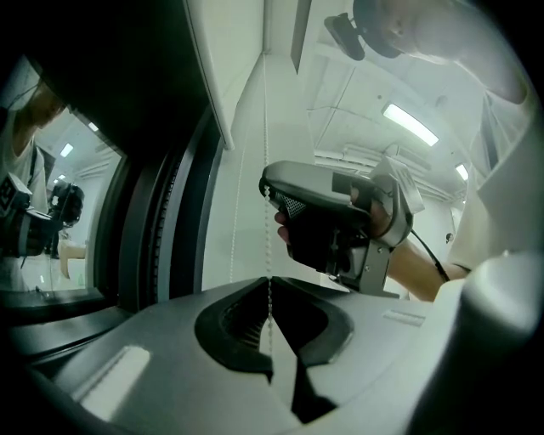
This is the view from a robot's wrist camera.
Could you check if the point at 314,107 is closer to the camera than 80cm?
no
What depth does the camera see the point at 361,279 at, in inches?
roughly 3.8in
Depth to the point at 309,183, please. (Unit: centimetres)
roughly 10.3cm
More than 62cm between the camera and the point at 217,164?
no
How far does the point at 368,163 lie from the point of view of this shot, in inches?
roughly 68.1in
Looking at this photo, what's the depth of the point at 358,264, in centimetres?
roughly 10.1cm
